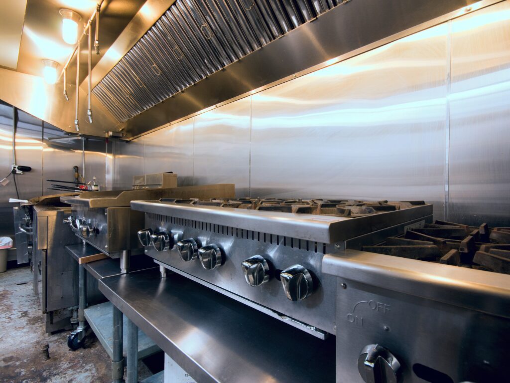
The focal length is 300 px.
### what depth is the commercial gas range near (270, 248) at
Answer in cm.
107.1 centimeters or so.

